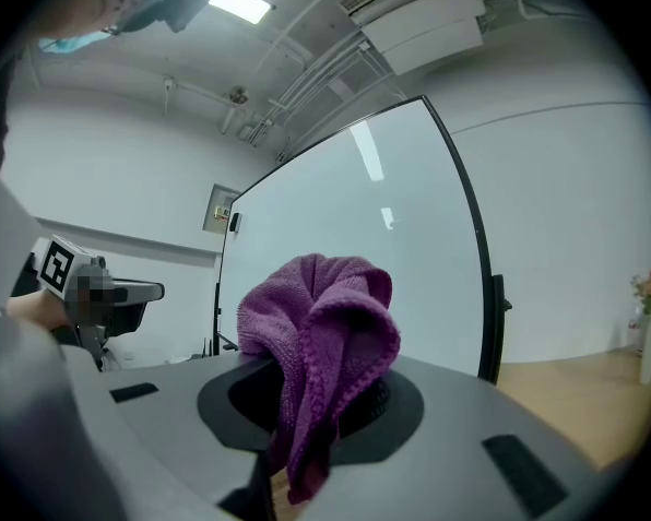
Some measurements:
**Let me know the depth of the surface at x=294, y=109. (Unit: centimetres) Write numbers in words.**
One hundred fifty-two centimetres

**Let me know the depth of the surface at x=259, y=169. (Unit: centimetres) Write numbers in words.**
One hundred ninety-seven centimetres

**Let me know the depth of the surface at x=162, y=236. (Unit: centimetres) Write numbers in words.**
One hundred fifteen centimetres

**Let me know the depth of the surface at x=189, y=231. (Unit: centimetres) Write numbers in words.**
One hundred thirty-four centimetres

